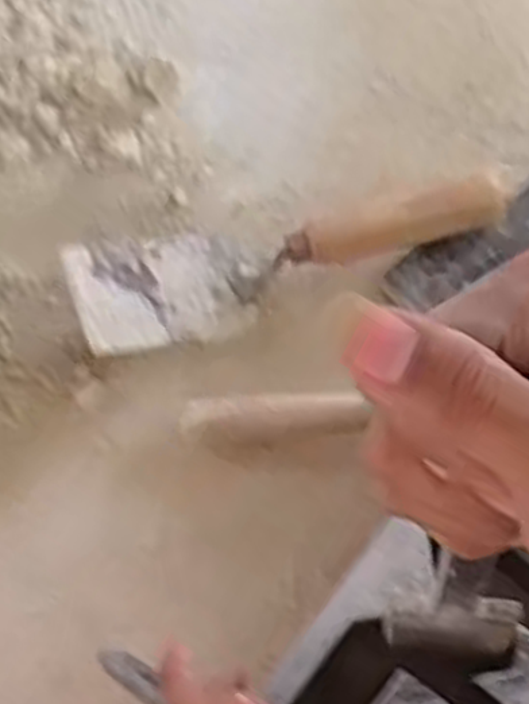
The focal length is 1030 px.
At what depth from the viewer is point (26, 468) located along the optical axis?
0.658m

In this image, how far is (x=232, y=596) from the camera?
2.013 feet

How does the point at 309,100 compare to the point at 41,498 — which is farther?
the point at 309,100

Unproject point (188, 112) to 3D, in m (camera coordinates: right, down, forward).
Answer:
(-0.048, -0.153, 0.731)

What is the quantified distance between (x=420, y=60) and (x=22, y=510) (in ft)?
1.294

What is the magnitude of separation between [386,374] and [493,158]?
1.638 feet

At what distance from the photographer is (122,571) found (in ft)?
2.074

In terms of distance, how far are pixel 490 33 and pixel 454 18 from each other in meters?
0.027

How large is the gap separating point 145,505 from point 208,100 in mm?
275

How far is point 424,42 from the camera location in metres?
0.733

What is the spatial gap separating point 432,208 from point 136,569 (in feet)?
0.927

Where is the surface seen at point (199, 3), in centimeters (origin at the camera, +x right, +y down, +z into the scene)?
(-4.1, -23.0, 76.2)

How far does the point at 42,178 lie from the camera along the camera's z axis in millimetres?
731

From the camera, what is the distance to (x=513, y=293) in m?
0.235

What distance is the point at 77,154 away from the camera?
732 millimetres

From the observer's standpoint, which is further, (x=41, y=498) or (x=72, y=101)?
(x=72, y=101)

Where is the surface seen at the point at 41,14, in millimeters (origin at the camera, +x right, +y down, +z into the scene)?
(-147, -221, 770)

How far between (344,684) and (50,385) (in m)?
0.275

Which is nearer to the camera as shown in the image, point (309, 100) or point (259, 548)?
point (259, 548)

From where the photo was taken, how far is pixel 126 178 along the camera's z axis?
0.719 meters

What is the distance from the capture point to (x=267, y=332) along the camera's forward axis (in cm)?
66.9
